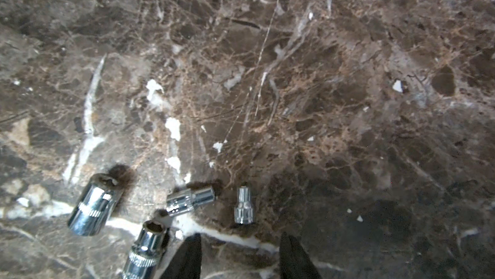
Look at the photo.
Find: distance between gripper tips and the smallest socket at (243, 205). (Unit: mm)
Looks like 29 mm.
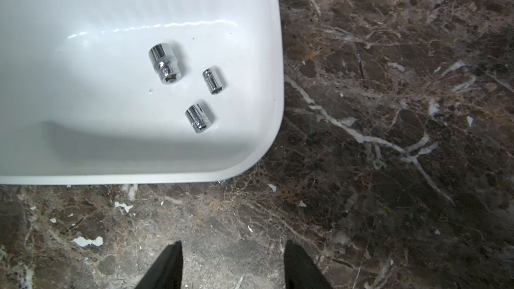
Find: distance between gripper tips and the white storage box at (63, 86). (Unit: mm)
Looks like 240 mm.
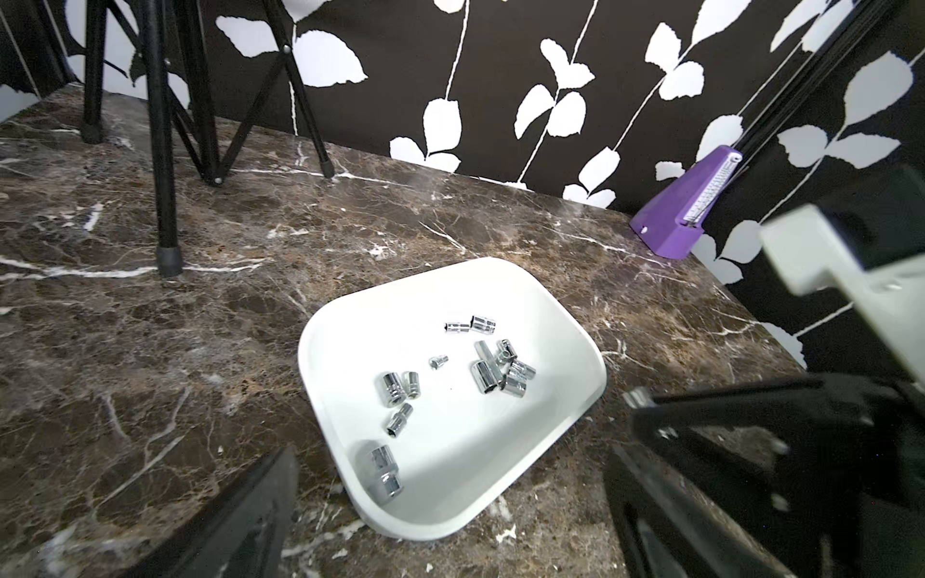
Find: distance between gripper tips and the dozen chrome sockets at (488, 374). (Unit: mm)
Looks like 221 mm.
